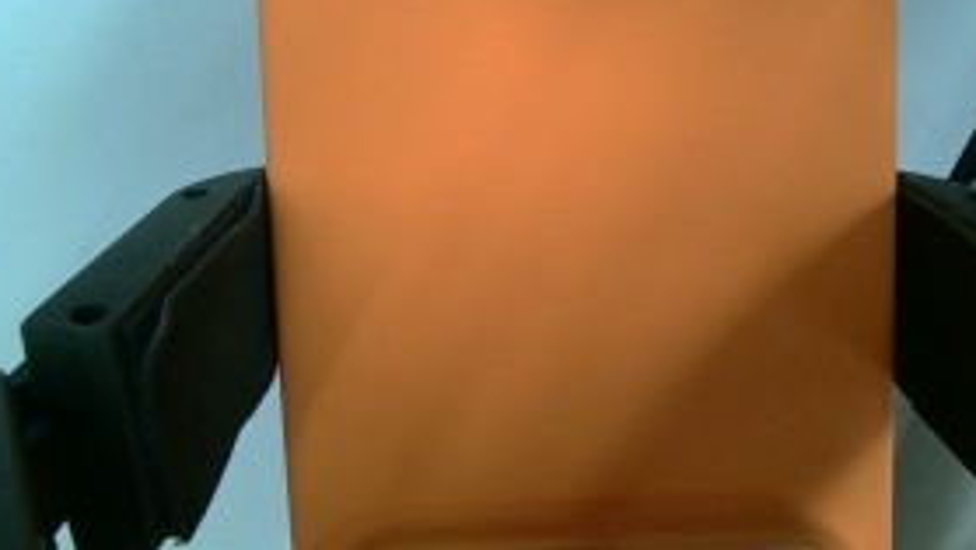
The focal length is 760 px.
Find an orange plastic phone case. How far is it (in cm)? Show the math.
Pixel: (582, 47)
Endpoints: (274, 213), (890, 213)
Apparent size = 890 − 274 = 616 px
Actual size ≈ 6.8 cm
Distance from the camera = focal length × actual size / apparent size = 760 × 6.8 / 616 = 8.4 cm
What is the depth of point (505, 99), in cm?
8.2
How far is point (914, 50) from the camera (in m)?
0.232
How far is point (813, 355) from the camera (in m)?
0.086
